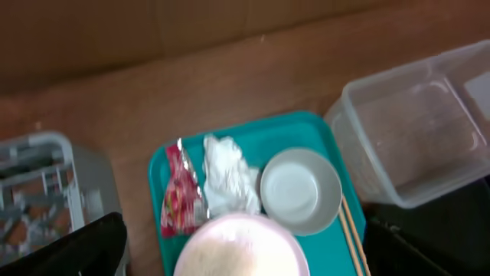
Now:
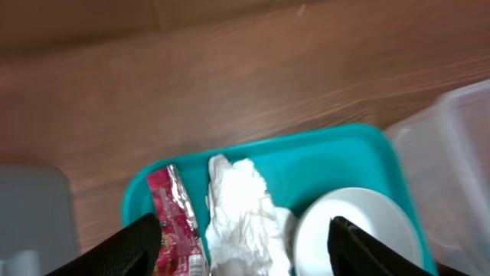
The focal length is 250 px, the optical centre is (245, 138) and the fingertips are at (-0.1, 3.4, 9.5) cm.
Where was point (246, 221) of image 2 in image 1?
[229, 175]
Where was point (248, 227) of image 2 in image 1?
[231, 179]
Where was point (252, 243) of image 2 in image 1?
[234, 189]
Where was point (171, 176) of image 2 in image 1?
[179, 149]
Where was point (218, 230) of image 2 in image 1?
[211, 184]
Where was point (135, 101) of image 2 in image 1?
[151, 105]
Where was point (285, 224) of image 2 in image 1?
[256, 177]
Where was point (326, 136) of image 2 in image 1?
[282, 121]
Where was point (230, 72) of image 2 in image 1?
[215, 83]
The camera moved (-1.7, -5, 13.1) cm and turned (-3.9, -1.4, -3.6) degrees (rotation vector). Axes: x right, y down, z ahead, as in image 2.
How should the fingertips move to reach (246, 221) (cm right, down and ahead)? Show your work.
Match in image 1: (229, 175)
Lens distortion: small
Without the rotation = (229, 175) rotated by (3.9, 1.4, 3.6) degrees = (233, 157)
Disparity in y = 157 - 221 = -64 px
Pixels from centre = 157 - 138 = 19 px
Depth = (focal length × move down - pixels from centre × move ahead) / disparity = (250 × (-5) - 19 × 13.1) / (-64) = (-1250 - 248.9) / (-64) = -1498.9 / (-64) = 23.4 cm
Right of the camera = (x - centre x) × depth / focal length = (246 - 245) × 23.4 / 250 = 0.1 cm
Down from the camera = (y - centre y) × depth / focal length = (221 - 138) × 23.4 / 250 = 7.8 cm
Offset = (right, down, depth) - fingertips = (0.1, 7.8, 23.4) - (-0.1, 3.4, 9.5) = (0.2, 4.4, 13.9) cm
Between the fingers? no
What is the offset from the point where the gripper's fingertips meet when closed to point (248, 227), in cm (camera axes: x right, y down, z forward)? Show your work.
Match in image 1: (231, 179)
Lens distortion: small
Without the rotation = (231, 179) rotated by (3.9, 1.4, 3.6) degrees = (235, 161)
Disparity in y = 161 - 227 = -66 px
Pixels from centre = 161 - 138 = 23 px
Depth = (focal length × move down - pixels from centre × move ahead) / disparity = (250 × (-5) - 23 × 13.1) / (-66) = (-1250 - 301.3) / (-66) = -1551.3 / (-66) = 23.5 cm
Right of the camera = (x - centre x) × depth / focal length = (248 - 245) × 23.5 / 250 = 0.3 cm
Down from the camera = (y - centre y) × depth / focal length = (227 - 138) × 23.5 / 250 = 8.4 cm
Offset = (right, down, depth) - fingertips = (0.3, 8.4, 23.5) - (-0.1, 3.4, 9.5) = (0.4, 5.0, 14.0) cm
Between the fingers? no
